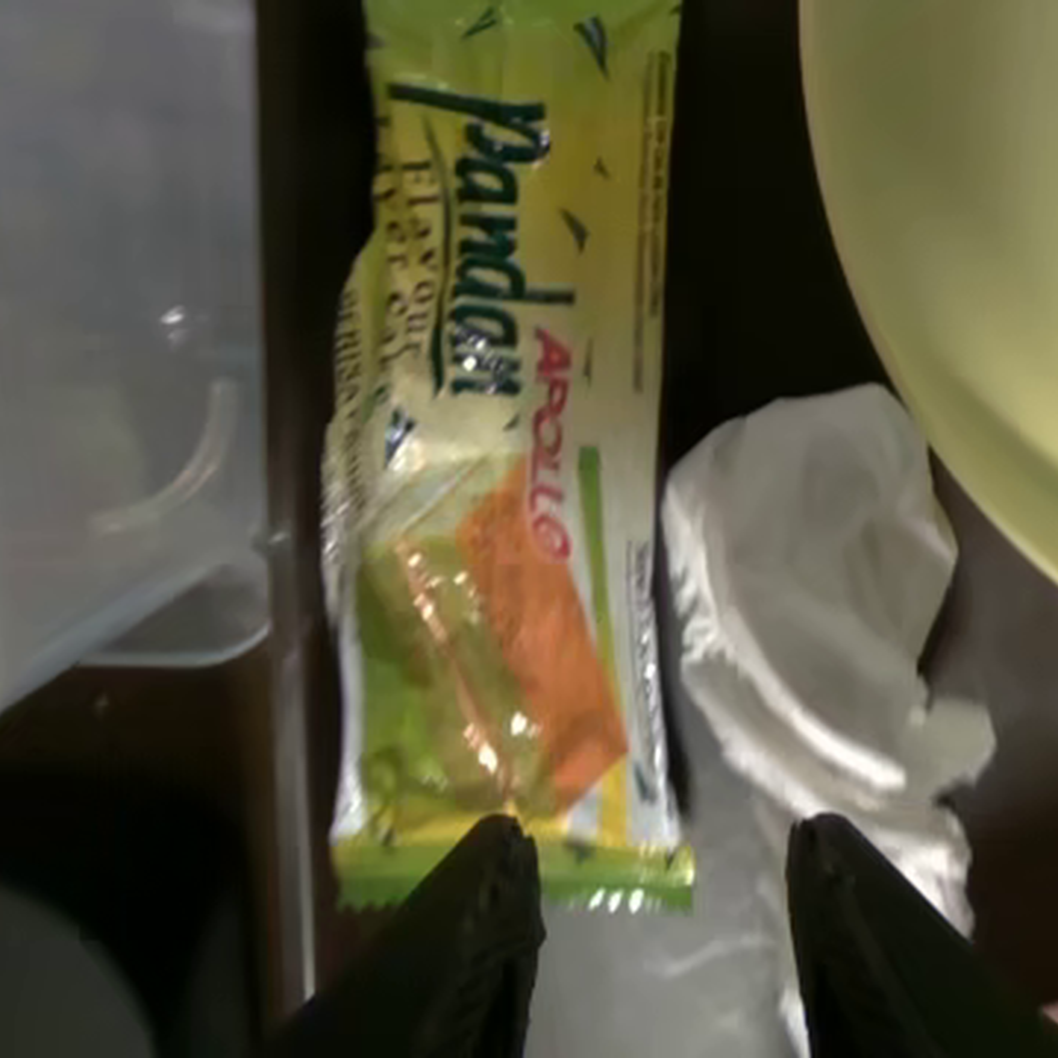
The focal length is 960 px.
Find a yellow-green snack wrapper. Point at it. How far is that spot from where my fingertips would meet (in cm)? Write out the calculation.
Where the fingertips would meet: at (641, 869), depth: about 9.5 cm
Yellow-green snack wrapper: at (489, 456), depth: about 13.7 cm
Forward = object depth - fingertip depth = 13.7 - 9.5 = 4.2 cm
Right of the fingertips: about -2.2 cm
Down from the fingertips: about -4.4 cm
Straight-line distance = sqrt(forward^2 + right^2 + down^2) = sqrt(4.2^2 + (-2.2)^2 + (-4.4)^2) = 6.5 cm
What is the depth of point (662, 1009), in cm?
16.3
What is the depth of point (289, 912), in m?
0.16
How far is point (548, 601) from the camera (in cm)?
14.0
